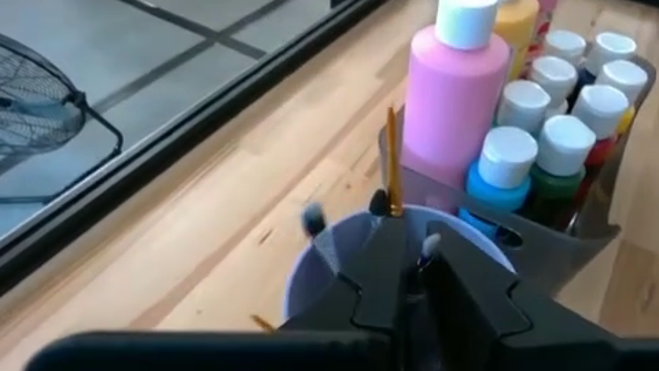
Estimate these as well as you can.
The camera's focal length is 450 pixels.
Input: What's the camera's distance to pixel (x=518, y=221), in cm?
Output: 22.0 centimeters
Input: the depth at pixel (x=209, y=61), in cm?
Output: 205.7 centimeters
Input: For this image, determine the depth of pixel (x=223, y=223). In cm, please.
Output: 32.7 centimeters
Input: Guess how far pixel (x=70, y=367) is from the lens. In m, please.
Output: 0.037 meters
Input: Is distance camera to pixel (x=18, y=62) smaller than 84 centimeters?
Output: no
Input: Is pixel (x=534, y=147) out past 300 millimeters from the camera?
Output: no
